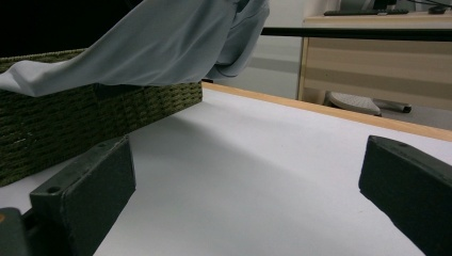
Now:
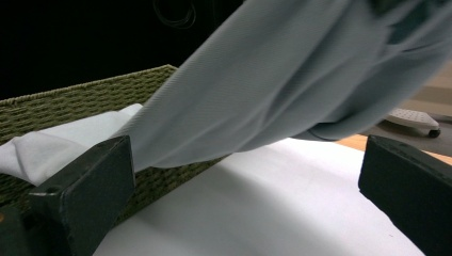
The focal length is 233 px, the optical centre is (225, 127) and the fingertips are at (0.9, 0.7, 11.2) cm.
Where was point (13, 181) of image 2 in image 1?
[11, 99]
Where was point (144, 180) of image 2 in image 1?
[110, 117]
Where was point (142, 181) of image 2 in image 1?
[108, 118]
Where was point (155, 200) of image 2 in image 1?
[119, 135]
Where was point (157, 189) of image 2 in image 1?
[120, 127]
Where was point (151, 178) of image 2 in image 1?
[116, 117]
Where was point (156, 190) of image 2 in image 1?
[119, 128]
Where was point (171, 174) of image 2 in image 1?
[131, 117]
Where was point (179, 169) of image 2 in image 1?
[138, 113]
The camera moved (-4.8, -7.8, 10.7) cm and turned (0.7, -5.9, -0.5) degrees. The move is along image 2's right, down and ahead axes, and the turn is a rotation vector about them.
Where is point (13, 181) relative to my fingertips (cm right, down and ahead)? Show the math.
In image 1: (11, 99)
Lens distortion: small
Without the rotation = (11, 99) rotated by (-0.7, 5.9, 0.5) degrees = (52, 102)
Shift in y = 102 - 181 = -79 px
Pixels from centre = 102 - 127 = -25 px
Depth = (focal length · move down - pixels from centre · move ahead) / shift = (233 · (-7.8) - (-25) · 10.7) / (-79) = (-1817.4 - (-267.5)) / (-79) = -1549.9 / (-79) = 19.6 cm
Right of the camera ≈ -18.1 cm
Down from the camera ≈ 4.6 cm
Offset = (right, down, depth) - fingertips = (-18.1, 4.6, 19.6) - (0.9, 0.7, 11.2) = (-19.0, 3.9, 8.4) cm
Between the fingers? no
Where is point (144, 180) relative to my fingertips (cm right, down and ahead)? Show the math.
In image 1: (110, 117)
Lens distortion: small
Without the rotation = (110, 117) rotated by (-0.7, 5.9, 0.5) degrees = (139, 119)
Shift in y = 119 - 180 = -61 px
Pixels from centre = 119 - 127 = -8 px
Depth = (focal length · move down - pixels from centre · move ahead) / shift = (233 · (-7.8) - (-8) · 10.7) / (-61) = (-1817.4 - (-85.6)) / (-61) = -1731.8 / (-61) = 28.4 cm
Right of the camera = (x - centre x) · depth / focal length = (144 - 225) · 28.4 / 233 = -9.9 cm
Down from the camera = (y - centre y) · depth / focal length = (180 - 127) · 28.4 / 233 = 6.5 cm
Offset = (right, down, depth) - fingertips = (-9.9, 6.5, 28.4) - (0.9, 0.7, 11.2) = (-10.8, 5.8, 17.2) cm
Between the fingers? no
